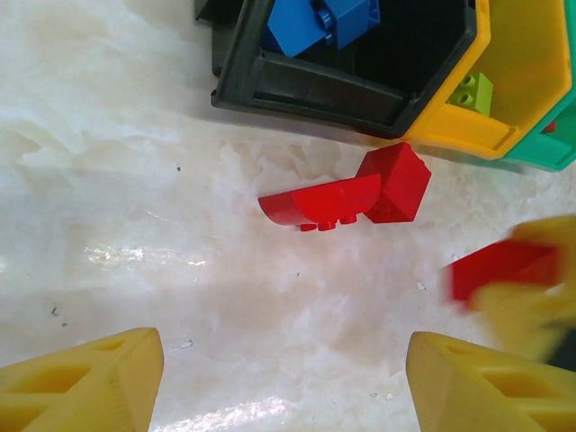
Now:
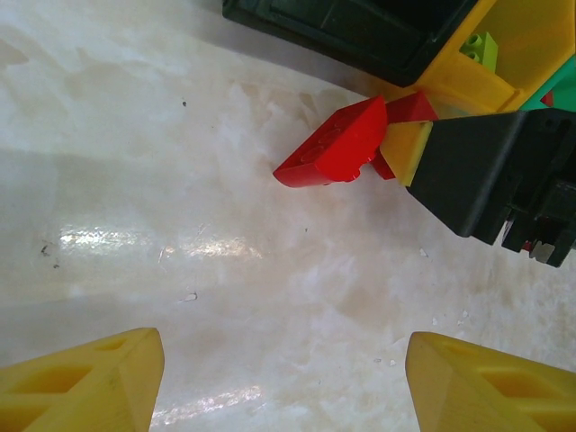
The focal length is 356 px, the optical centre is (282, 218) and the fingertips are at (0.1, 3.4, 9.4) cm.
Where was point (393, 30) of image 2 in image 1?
[375, 95]
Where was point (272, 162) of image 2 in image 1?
[263, 213]
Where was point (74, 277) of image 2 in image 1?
[80, 333]
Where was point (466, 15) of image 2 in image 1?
[450, 72]
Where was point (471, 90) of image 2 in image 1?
[462, 134]
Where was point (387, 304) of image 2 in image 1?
[383, 339]
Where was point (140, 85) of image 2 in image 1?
[138, 157]
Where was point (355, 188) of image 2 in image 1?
[347, 232]
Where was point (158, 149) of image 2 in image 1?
[155, 212]
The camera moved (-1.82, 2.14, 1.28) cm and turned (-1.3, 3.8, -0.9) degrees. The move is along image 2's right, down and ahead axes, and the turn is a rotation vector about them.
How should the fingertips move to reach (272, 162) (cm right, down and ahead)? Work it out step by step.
In image 1: (263, 213)
Lens distortion: small
With the camera's turn undone = (263, 213) rotated by (1.3, -3.8, 0.9) degrees = (239, 204)
Parallax in y = 204 - 162 = 42 px
Pixels from centre = 204 - 218 = -14 px
Depth = (focal length * move down - pixels from centre * move ahead) / parallax = (356 * 2.14 - (-14) * 1.28) / 42 = (761.84 - (-17.92)) / 42 = 779.76 / 42 = 18.6 cm
Right of the camera = (x - centre x) * depth / focal length = (272 - 282) * 18.6 / 356 = -0.5 cm
Down from the camera = (y - centre y) * depth / focal length = (162 - 218) * 18.6 / 356 = -2.9 cm
From the fingertips = (right, down, depth) - fingertips = (-0.5, -2.9, 18.6) - (0.1, 3.4, 9.4) = (-0.6, -6.3, 9.2) cm
Between the fingers? no
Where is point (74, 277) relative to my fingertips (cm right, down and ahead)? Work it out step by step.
In image 1: (80, 333)
Lens distortion: small
With the camera's turn undone = (80, 333) rotated by (1.3, -3.8, 0.9) degrees = (47, 325)
Parallax in y = 325 - 277 = 48 px
Pixels from centre = 325 - 218 = 107 px
Depth = (focal length * move down - pixels from centre * move ahead) / parallax = (356 * 2.14 - 107 * 1.28) / 48 = (761.84 - 136.96) / 48 = 624.88 / 48 = 13.0 cm
Right of the camera = (x - centre x) * depth / focal length = (74 - 282) * 13.0 / 356 = -7.6 cm
Down from the camera = (y - centre y) * depth / focal length = (277 - 218) * 13.0 / 356 = 2.2 cm
From the fingertips = (right, down, depth) - fingertips = (-7.6, 2.2, 13.0) - (0.1, 3.4, 9.4) = (-7.7, -1.2, 3.6) cm
Between the fingers? no
